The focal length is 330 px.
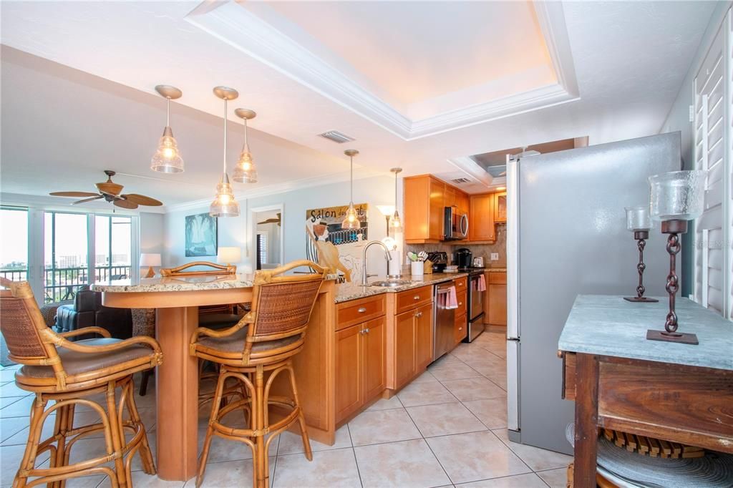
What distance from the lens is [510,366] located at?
6.83 feet

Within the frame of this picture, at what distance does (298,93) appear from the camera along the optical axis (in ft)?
6.74

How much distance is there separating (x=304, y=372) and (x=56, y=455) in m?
1.20

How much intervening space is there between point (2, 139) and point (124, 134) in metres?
1.33

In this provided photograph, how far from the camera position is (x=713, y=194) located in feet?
4.24

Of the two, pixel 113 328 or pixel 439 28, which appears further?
pixel 113 328

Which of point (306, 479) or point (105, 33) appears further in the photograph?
point (306, 479)

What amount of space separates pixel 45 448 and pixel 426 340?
2713mm

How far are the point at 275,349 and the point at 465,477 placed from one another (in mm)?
1222

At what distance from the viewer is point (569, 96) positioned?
212 cm

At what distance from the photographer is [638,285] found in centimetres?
165

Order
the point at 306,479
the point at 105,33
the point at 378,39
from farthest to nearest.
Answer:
the point at 378,39 → the point at 306,479 → the point at 105,33

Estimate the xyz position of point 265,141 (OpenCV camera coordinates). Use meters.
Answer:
(-1.10, -1.12, 3.57)

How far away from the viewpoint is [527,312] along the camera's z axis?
2.04 metres

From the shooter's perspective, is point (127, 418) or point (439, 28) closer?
point (439, 28)

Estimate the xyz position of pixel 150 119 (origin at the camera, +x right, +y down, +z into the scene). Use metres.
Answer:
(-1.95, -1.12, 2.97)

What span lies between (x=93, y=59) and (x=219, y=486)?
2261 mm

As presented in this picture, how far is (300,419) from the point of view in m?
1.83

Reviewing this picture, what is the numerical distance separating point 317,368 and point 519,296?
1340 mm

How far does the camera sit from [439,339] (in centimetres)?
352

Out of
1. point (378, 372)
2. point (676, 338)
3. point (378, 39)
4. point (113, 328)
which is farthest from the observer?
point (113, 328)

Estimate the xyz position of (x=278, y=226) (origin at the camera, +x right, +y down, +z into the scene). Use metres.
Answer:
(-2.24, -0.44, 8.33)

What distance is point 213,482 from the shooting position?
171cm
